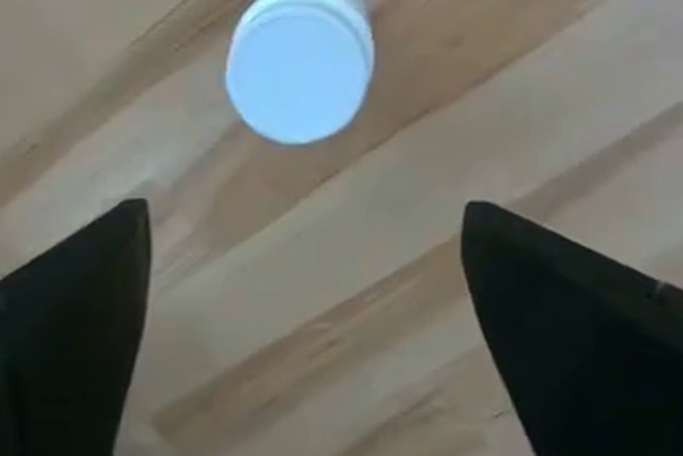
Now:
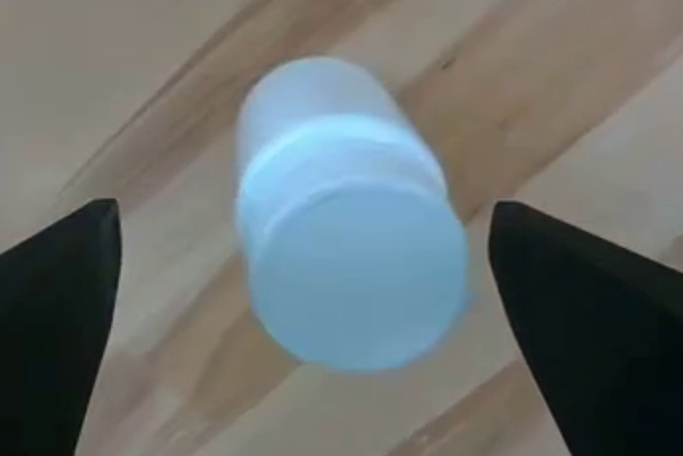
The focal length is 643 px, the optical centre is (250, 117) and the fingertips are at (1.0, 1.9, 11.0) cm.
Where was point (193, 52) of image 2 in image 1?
out of view
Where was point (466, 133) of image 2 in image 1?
[424, 46]
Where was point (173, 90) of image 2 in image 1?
out of view
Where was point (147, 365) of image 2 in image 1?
[170, 194]
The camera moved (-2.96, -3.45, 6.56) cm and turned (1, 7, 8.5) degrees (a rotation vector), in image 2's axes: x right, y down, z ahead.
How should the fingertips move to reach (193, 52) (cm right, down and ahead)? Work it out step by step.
Same point in image 1: out of view, so can't triangulate
Depth: about 17.6 cm
Right of the camera = (x - centre x) * depth / focal length = (193 - 250) * 17.6 / 643 = -1.6 cm
Down from the camera = (y - centre y) * depth / focal length = (52 - 117) * 17.6 / 643 = -1.8 cm
Offset = (right, down, depth) - fingertips = (-1.6, -1.8, 17.6) - (1.0, 1.9, 11.0) = (-2.6, -3.7, 6.6) cm
Would the fingertips close on that exact spot? no
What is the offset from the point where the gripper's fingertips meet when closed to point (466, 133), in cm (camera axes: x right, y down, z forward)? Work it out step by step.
Same point in image 1: (424, 46)
Lens distortion: small
Corrected for the turn = (424, 46) rotated by (-1, -7, -8.5) degrees = (331, 40)
Disparity in x = 331 - 466 = -135 px
Pixels from centre = 331 - 250 = 81 px
Depth = (focal length * move right - pixels from centre * move ahead) / disparity = (643 * (-2.96) - 81 * 6.56) / (-135) = (-1903.28 - 531.36) / (-135) = -2434.64 / (-135) = 18.0 cm
Right of the camera = (x - centre x) * depth / focal length = (466 - 250) * 18.0 / 643 = 6.0 cm
Down from the camera = (y - centre y) * depth / focal length = (133 - 117) * 18.0 / 643 = 0.4 cm
Offset = (right, down, depth) - fingertips = (6.0, 0.4, 18.0) - (1.0, 1.9, 11.0) = (5.0, -1.5, 7.0) cm
Would the fingertips close on that exact spot? no
